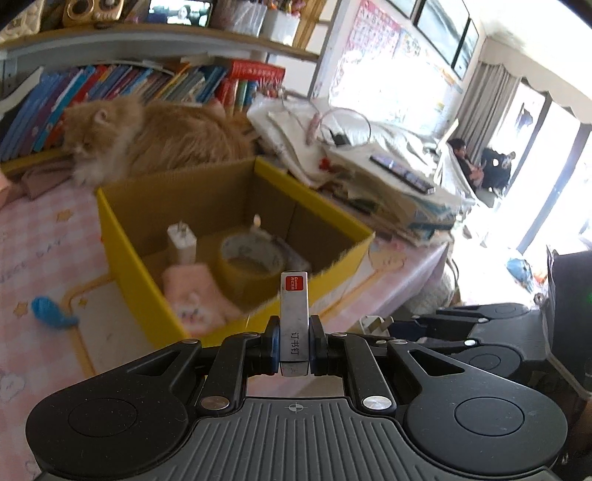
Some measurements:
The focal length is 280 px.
Operator: A tray lid slides in from the camera's right side. Which is hidden last: the tape roll at pixel [251, 259] or the orange cat at pixel [148, 137]?
Robot: the orange cat
Operator: With scissors working down from the picture's top, which of the orange cat at pixel [148, 137] or the white charger at pixel [181, 242] do they reach first?
Robot: the orange cat
Operator: In image coordinates where y increases downward, which object has the smaller y value: the orange cat at pixel [148, 137] or the tape roll at pixel [251, 259]?
Robot: the orange cat
Operator: For someone facing the lens head-on, which arm, right or left, would have to reach across their body to touch the white charger at pixel [181, 242]?
Robot: left
